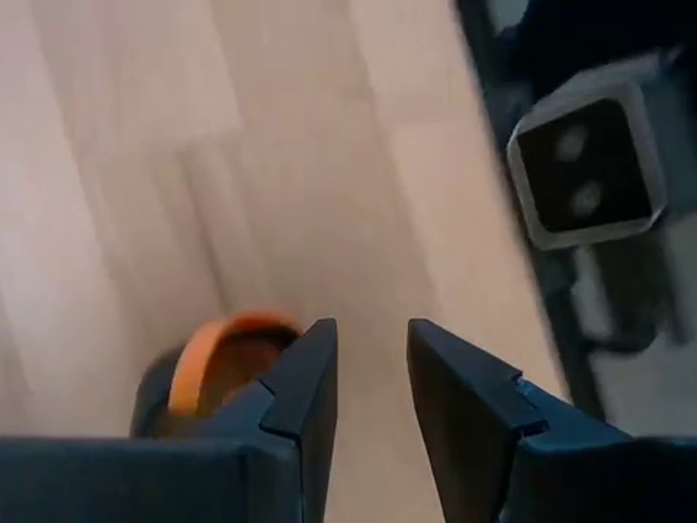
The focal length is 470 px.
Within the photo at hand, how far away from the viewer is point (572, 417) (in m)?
0.063

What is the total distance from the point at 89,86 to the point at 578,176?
146 millimetres

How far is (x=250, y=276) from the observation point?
13.4 centimetres

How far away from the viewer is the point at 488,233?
0.569ft

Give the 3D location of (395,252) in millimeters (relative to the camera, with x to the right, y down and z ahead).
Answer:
(15, -3, 156)

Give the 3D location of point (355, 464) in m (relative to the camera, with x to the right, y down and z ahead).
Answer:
(0.002, 0.061, 0.141)

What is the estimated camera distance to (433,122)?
16.8 centimetres

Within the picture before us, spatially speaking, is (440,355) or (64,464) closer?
(64,464)

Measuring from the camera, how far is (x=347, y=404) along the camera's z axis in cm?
14.3

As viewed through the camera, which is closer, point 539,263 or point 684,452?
point 684,452

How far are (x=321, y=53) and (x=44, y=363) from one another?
120 millimetres

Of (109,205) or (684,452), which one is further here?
(109,205)

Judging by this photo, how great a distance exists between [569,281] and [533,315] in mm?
21

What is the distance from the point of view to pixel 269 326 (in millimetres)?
123

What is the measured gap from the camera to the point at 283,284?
5.44 inches

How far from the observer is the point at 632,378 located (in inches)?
7.20

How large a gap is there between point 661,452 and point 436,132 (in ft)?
0.476
